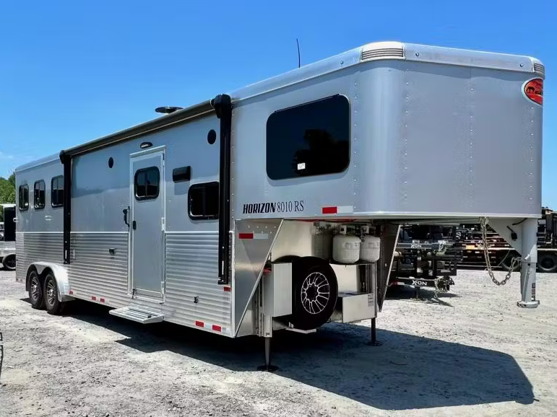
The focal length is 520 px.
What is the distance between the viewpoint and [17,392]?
5263 millimetres

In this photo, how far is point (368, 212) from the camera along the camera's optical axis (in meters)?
4.51

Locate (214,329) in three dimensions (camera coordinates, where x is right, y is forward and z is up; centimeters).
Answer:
(-73, 596, -138)

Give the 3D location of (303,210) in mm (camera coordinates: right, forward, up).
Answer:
(245, 5066, -17)

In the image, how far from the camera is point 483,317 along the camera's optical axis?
9.57 meters

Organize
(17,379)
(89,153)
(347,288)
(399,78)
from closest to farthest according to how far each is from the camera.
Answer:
(399,78) < (17,379) < (347,288) < (89,153)

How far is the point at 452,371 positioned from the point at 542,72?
11.0 feet

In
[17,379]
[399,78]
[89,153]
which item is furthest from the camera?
[89,153]

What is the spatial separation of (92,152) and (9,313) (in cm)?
367

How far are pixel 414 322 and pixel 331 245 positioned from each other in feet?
10.9

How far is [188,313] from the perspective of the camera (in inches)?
250

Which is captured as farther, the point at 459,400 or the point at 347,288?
the point at 347,288

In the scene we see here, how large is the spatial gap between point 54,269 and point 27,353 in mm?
2932

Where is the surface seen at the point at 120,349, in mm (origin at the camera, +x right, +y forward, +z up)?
(-2123, 7028, -1895)

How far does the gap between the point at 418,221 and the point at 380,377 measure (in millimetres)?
1790

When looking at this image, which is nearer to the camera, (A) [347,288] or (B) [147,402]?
(B) [147,402]

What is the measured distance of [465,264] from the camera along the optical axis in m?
20.6

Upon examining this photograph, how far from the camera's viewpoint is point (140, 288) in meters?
7.29

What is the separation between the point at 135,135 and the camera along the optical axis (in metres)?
7.61

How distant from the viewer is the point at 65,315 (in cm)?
956

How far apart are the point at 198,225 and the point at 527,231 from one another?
3.60m

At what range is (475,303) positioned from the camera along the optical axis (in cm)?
1131

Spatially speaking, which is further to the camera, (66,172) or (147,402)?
(66,172)
